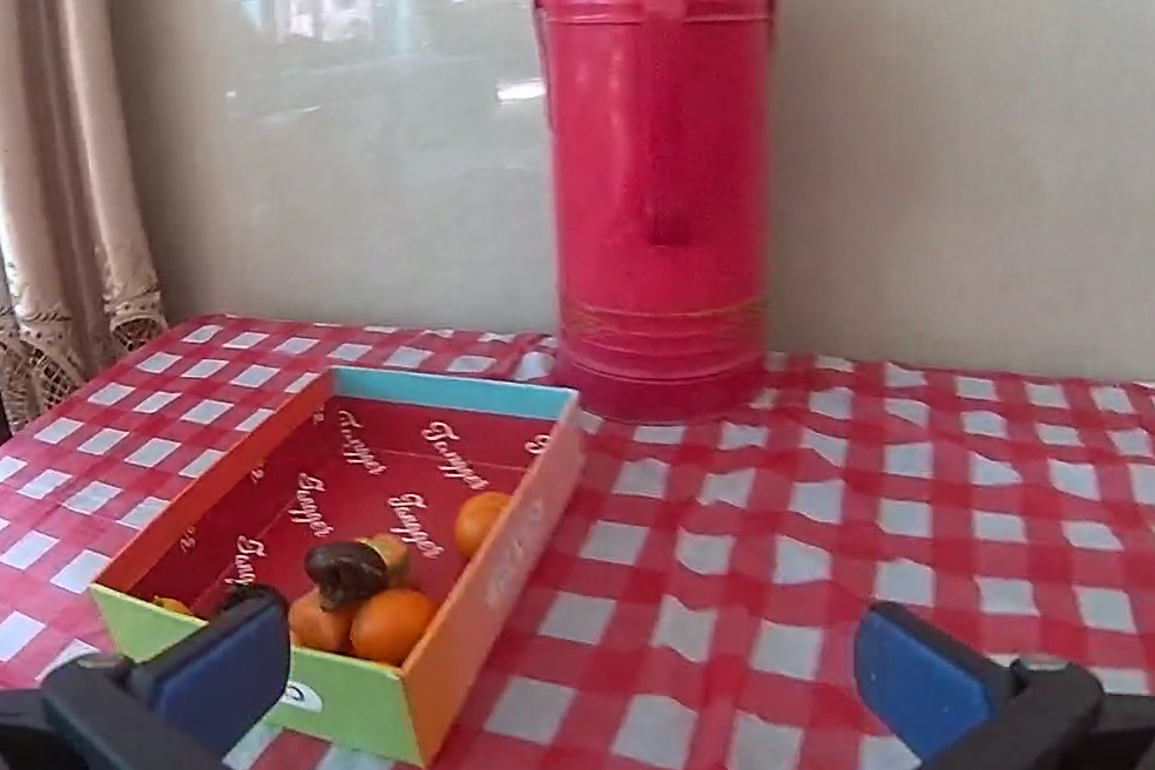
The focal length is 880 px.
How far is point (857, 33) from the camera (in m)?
0.569
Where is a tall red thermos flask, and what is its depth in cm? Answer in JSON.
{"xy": [652, 12], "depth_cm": 43.2}
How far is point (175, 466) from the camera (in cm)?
54.4
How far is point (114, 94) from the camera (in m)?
0.717
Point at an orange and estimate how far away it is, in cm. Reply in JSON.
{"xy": [397, 615], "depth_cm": 35.9}
